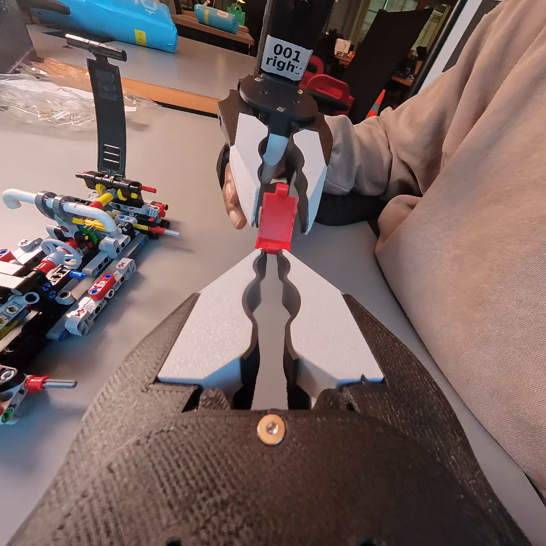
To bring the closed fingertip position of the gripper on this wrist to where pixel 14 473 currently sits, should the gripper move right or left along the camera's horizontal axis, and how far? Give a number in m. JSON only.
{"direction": "left", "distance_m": 0.132}

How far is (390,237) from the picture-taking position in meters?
0.286

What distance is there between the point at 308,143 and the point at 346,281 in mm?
152

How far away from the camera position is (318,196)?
0.176m

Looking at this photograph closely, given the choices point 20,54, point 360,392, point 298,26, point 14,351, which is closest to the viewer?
point 360,392

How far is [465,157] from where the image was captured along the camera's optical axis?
22.1 centimetres

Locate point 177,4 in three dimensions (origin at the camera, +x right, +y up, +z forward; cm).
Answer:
(-152.9, 432.2, 368.2)

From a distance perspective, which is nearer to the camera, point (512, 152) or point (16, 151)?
point (512, 152)

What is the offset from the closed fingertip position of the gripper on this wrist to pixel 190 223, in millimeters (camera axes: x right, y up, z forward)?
(-100, 46, 126)

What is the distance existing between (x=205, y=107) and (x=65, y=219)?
0.515 meters

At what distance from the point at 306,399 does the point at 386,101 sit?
13.542 feet

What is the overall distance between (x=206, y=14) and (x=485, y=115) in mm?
2882

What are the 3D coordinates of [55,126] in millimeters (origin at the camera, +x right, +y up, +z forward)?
(-349, 235, 367)

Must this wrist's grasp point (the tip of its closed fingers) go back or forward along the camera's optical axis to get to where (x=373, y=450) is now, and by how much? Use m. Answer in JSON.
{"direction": "back", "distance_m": 0.106}

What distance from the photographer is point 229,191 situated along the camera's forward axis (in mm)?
190

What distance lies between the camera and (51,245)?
148 millimetres

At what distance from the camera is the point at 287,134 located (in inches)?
8.43

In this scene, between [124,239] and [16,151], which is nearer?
[124,239]

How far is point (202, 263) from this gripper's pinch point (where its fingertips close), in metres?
0.115

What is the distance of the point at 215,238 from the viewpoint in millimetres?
271

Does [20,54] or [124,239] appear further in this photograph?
[20,54]

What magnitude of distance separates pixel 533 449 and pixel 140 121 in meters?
0.676

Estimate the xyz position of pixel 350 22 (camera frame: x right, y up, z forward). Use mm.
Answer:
(1677, 5412, 4957)

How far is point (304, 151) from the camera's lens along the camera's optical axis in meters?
0.186

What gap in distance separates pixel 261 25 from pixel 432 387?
6.433 meters

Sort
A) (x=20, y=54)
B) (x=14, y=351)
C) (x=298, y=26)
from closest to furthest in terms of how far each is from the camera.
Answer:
(x=14, y=351)
(x=298, y=26)
(x=20, y=54)

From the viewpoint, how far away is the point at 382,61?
93.7cm
